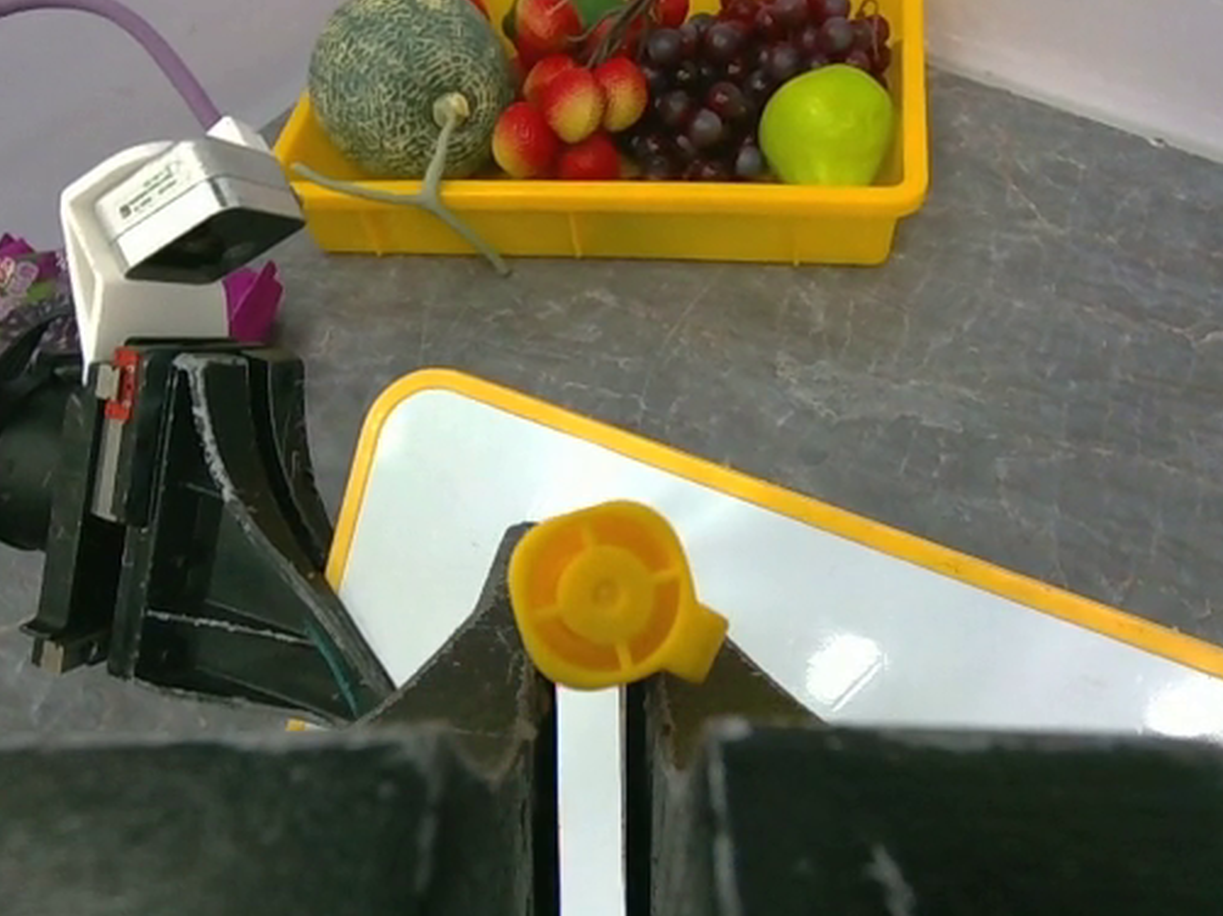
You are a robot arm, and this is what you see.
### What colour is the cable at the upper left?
The cable is purple.

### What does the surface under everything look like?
Grey with a marbled, veined pattern

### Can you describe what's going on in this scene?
Dark gripper jaws in the foreground hold a small yellow plastic piece above a white board with a rounded, coloured border. Another dark gripper with a white camera-like device mounted on it is at the left. Behind them, a bin holds a melon, red fruit, dark grapes and a green pear-like fruit.

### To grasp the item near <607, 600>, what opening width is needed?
About 0.7 in.

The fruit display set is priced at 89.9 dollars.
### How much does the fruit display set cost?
89.9 dollars

